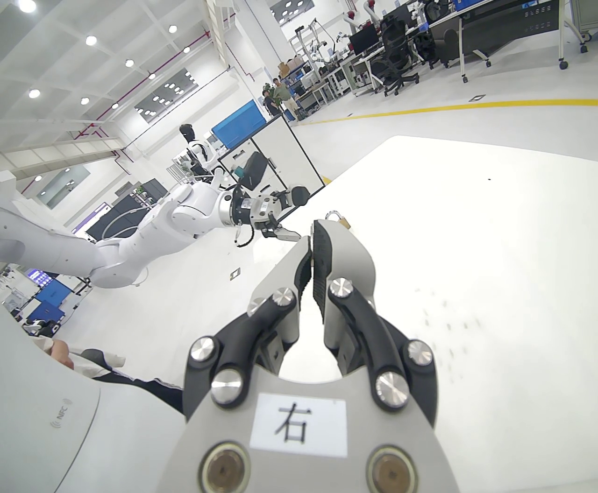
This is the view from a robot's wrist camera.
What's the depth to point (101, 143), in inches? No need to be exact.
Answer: Approximately 207 inches
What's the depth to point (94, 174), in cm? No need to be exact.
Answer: Approximately 539 centimetres
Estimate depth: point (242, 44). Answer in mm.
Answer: Approximately 5406 millimetres
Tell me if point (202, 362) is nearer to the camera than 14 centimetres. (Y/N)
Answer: Y
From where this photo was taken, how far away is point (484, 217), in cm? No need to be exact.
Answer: Approximately 32 centimetres
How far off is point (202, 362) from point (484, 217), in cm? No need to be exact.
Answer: Approximately 40 centimetres
